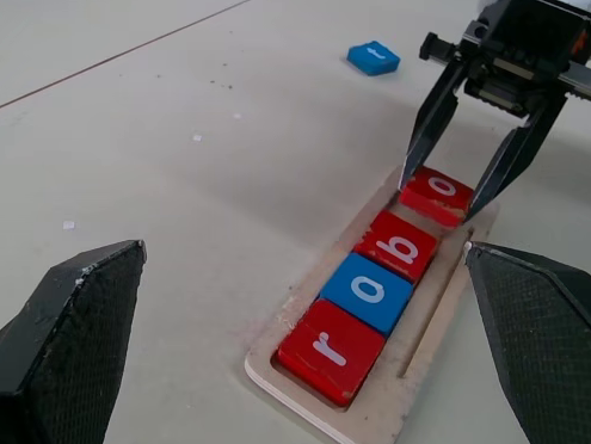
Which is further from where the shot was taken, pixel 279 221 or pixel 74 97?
pixel 74 97

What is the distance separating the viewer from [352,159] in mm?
274

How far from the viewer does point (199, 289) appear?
0.619ft

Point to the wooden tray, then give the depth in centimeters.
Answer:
[443, 319], 20.1 centimeters

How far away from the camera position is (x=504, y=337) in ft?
0.30

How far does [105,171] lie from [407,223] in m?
0.15

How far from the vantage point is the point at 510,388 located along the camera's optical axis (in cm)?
8.8

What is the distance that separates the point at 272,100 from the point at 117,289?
0.774 ft

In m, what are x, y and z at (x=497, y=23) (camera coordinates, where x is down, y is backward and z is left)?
(-0.091, -0.221, -0.091)

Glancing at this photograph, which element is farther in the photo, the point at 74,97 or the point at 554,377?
the point at 74,97

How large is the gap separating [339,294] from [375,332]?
2.1 centimetres

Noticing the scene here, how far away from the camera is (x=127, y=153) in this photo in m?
0.24

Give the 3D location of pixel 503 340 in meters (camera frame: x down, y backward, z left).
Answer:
(0.022, -0.091, -0.039)

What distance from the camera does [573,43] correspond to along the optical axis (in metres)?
0.21

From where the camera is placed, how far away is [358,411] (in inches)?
6.44

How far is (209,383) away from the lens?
16.3cm

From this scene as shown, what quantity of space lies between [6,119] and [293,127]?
156mm

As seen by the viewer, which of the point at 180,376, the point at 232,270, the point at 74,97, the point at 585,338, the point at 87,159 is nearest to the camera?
the point at 585,338
